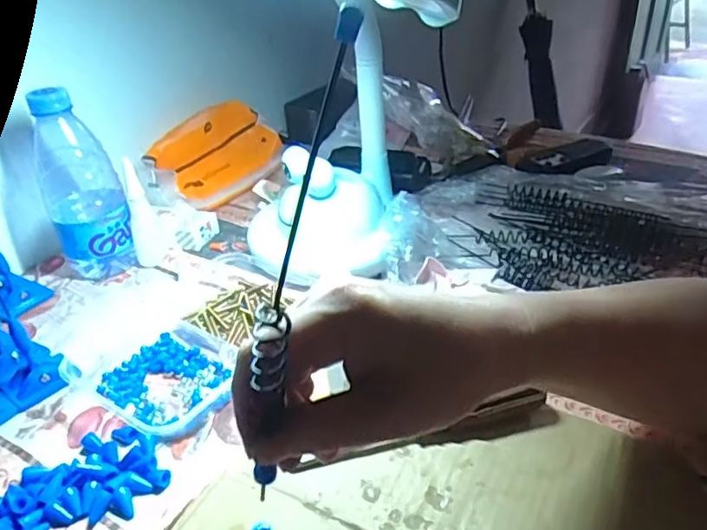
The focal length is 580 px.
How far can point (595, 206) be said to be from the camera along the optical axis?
1.814 ft

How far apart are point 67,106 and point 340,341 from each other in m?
0.376

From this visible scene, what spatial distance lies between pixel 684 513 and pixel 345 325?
0.228 meters

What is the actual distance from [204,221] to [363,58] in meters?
0.218

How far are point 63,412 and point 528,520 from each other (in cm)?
29.7

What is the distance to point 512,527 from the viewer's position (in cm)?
29.8

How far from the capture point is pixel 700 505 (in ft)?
1.008

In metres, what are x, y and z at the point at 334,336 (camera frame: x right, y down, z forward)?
(-0.007, 0.026, 0.210)

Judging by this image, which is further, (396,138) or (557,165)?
(396,138)

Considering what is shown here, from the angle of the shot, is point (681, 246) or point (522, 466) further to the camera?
point (681, 246)

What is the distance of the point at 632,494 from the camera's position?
311 mm

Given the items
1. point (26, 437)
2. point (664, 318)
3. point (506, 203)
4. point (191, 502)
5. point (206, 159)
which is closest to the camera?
point (664, 318)

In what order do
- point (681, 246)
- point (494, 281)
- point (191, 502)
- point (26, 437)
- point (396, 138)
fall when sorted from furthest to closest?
point (396, 138), point (681, 246), point (494, 281), point (26, 437), point (191, 502)

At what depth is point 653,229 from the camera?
523mm

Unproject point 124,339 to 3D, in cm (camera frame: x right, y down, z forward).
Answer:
(-17.6, 5.7, 44.4)

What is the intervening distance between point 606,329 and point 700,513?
0.127 meters

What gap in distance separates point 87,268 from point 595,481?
44.6cm

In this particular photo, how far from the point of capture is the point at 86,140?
1.627 ft

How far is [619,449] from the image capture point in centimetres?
33.2

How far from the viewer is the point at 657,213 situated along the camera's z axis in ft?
1.782

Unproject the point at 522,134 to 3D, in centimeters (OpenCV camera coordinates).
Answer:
(21.1, -16.3, 72.4)

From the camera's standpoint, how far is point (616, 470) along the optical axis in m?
0.322

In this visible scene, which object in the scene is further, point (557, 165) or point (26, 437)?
point (557, 165)
